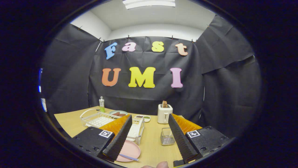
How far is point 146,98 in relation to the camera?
88.8cm

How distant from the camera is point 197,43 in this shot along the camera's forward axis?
0.841 meters

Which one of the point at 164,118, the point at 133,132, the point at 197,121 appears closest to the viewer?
the point at 133,132

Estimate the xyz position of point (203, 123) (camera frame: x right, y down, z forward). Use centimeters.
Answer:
(70.4, 59.1, 69.5)

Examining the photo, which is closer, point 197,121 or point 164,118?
point 164,118

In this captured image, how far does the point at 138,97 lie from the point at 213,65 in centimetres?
103.2

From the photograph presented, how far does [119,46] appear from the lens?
944 millimetres

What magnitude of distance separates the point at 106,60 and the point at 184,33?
4.849 feet

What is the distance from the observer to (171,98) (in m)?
0.883

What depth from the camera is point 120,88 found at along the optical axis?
905mm

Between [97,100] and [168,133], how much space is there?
1.052 m

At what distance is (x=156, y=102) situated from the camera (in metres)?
0.882

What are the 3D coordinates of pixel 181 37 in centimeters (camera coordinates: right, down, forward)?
(52.7, -94.3, 94.1)

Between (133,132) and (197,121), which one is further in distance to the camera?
(197,121)

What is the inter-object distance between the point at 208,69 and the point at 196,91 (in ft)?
1.227

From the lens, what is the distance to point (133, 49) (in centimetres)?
92.3

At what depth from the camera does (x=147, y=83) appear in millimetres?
902

